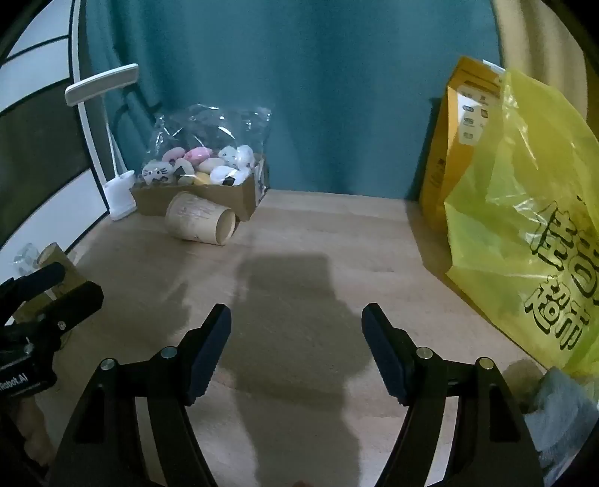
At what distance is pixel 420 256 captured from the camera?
0.269 metres

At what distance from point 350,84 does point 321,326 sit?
0.329 m

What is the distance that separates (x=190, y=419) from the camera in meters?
0.138

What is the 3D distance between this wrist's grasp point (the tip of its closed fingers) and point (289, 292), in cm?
11.6

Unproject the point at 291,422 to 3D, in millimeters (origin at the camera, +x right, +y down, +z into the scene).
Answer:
(-3, 136, 141)

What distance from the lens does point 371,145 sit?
332 millimetres

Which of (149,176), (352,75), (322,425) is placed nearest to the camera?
(322,425)

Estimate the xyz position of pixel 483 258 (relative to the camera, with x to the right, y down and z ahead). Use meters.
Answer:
(0.193, 0.012, 0.179)

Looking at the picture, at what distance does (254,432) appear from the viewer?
0.134 meters

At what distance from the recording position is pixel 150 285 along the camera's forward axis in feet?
0.844

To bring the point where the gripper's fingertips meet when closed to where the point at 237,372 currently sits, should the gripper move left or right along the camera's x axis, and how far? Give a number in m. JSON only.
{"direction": "left", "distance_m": 0.051}

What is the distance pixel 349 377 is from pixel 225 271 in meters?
0.186

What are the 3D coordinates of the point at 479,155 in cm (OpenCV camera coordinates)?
(18.9, -9.3, 16.7)

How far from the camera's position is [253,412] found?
147mm

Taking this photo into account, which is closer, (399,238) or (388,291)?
(388,291)

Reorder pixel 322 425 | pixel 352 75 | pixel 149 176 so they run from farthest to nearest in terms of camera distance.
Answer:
pixel 149 176 → pixel 352 75 → pixel 322 425

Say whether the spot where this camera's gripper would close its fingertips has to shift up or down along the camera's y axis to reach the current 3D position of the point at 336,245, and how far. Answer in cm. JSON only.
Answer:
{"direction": "up", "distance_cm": 3.8}

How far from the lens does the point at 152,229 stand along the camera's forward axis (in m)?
0.359

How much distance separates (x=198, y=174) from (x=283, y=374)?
0.318m

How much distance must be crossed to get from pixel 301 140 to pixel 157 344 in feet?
1.224

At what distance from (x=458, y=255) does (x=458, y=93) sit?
205mm

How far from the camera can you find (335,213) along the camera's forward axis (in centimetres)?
35.8

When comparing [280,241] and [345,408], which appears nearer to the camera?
[345,408]

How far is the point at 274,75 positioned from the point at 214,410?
1.460 ft

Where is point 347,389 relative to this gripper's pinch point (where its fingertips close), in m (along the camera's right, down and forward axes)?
(0.041, 0.080, 0.030)

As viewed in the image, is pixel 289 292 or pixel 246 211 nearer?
pixel 289 292

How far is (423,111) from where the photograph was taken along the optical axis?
0.836 ft
